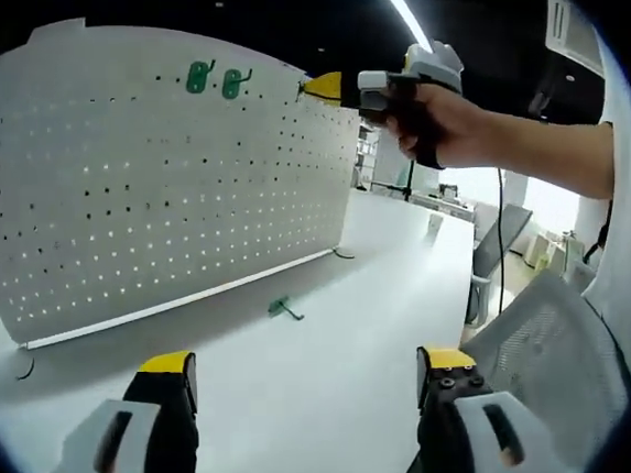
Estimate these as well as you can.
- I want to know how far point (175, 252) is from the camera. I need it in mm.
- roughly 272 mm
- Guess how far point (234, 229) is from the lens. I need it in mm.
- roughly 340 mm
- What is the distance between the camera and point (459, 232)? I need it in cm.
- roughly 113.3 cm
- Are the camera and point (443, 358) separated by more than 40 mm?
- yes
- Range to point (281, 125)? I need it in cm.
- roughly 34.3 cm
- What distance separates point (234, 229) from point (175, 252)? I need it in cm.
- roughly 9.8 cm
